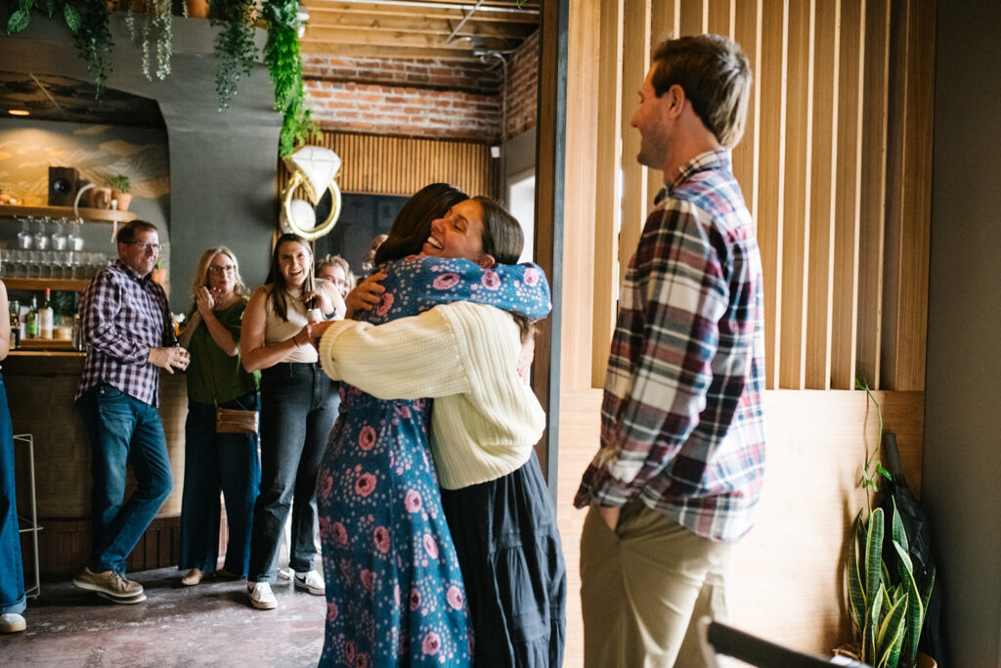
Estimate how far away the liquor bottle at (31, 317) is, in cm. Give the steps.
Endpoints: (33, 295), (36, 338)
True size ≈ 37.8 cm
Size in the image = √((36 − 33)² + (338 − 295)²) = 43 px
Focal length ≈ 850 px
Depth = focal length × true size ÷ size in the image = 850 × 37.8 ÷ 43 = 747.2 cm
